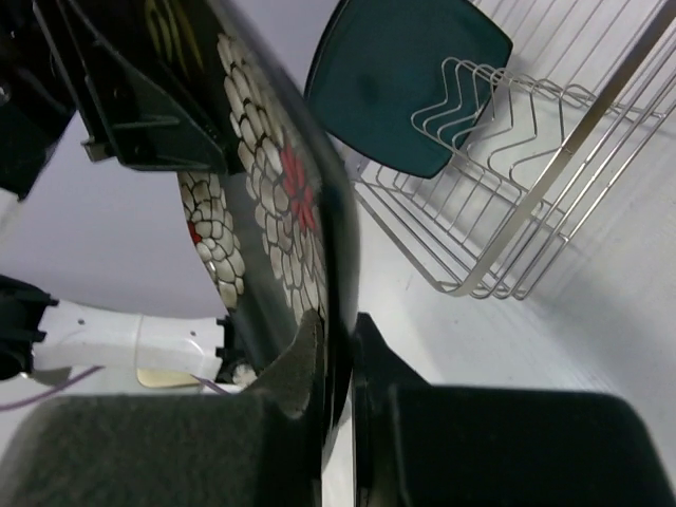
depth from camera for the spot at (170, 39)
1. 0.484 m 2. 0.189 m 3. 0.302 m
2. 0.189 m
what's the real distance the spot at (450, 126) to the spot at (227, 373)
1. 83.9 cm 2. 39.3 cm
2. 39.3 cm
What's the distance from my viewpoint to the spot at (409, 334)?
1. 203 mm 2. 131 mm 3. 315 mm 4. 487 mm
4. 487 mm
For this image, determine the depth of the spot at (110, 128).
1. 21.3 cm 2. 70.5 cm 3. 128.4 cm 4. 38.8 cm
1. 21.3 cm
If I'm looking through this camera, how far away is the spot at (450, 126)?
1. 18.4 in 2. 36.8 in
1. 18.4 in
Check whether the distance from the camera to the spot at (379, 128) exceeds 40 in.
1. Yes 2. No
2. No
